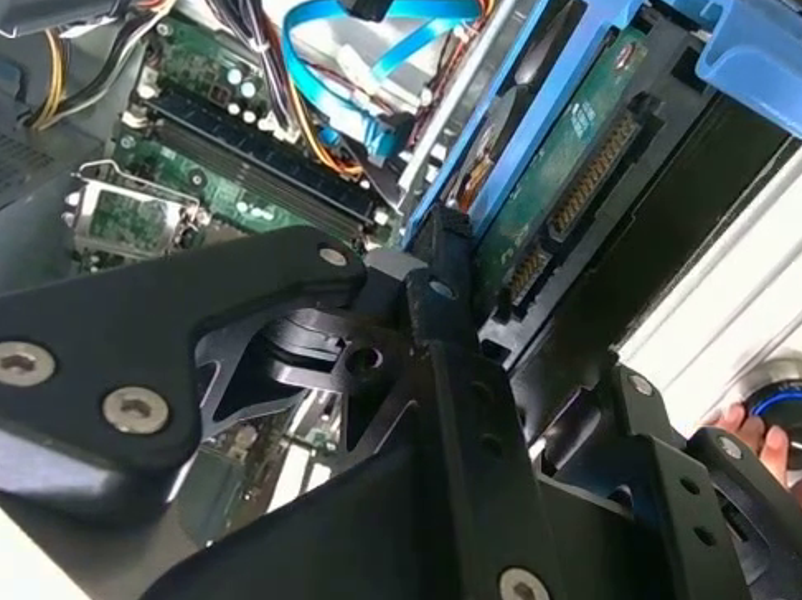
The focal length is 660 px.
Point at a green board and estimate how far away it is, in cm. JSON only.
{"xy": [548, 175], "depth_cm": 13.0}
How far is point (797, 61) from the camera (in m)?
0.100
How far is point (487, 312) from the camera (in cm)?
13.0
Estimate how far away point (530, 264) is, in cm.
12.6
